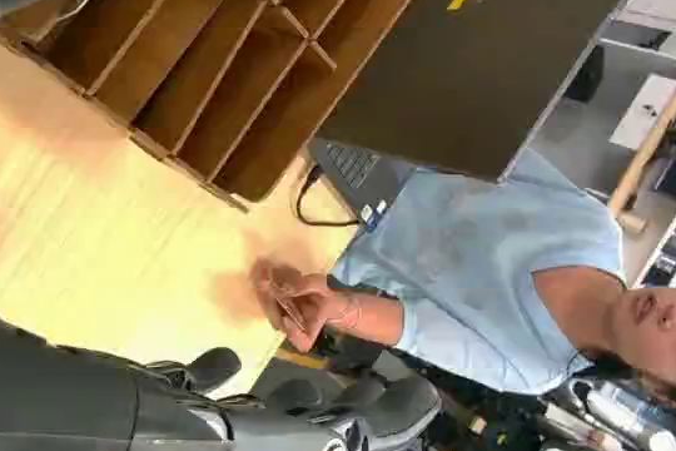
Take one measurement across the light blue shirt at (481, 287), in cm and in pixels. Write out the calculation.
True span ≈ 40.4 cm
Edge pixels: (426, 360), (566, 179)
Span in pixels = √((566 - 426)² + (360 - 179)²) = 229 px
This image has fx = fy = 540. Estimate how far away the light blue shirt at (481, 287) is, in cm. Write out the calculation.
Distance from the camera = focal length · true span / span in pixels = 540 · 40.4 / 229 = 95.3 cm
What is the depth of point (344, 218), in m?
0.68
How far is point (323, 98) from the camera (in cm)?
32.6
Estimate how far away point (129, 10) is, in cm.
29.0
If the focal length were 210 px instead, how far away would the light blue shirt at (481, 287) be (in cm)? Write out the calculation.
Distance from the camera = focal length · true span / span in pixels = 210 · 40.4 / 229 = 37.0 cm
